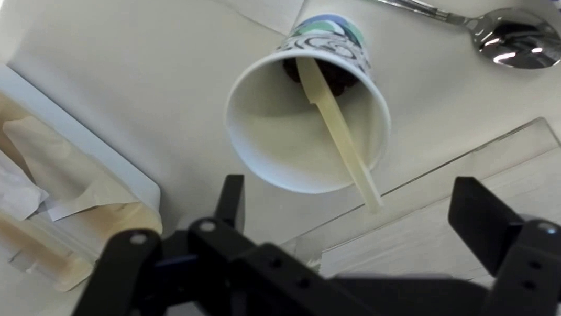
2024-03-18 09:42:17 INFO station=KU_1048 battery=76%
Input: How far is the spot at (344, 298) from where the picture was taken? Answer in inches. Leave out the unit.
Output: 3.1
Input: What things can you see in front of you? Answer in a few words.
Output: Paper cup, pale stick, metal spoon, tray with papers, clear panel
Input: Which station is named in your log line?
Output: The station in the log line is KU_1048.
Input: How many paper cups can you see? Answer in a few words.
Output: One paper cup
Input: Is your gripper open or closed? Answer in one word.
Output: Open
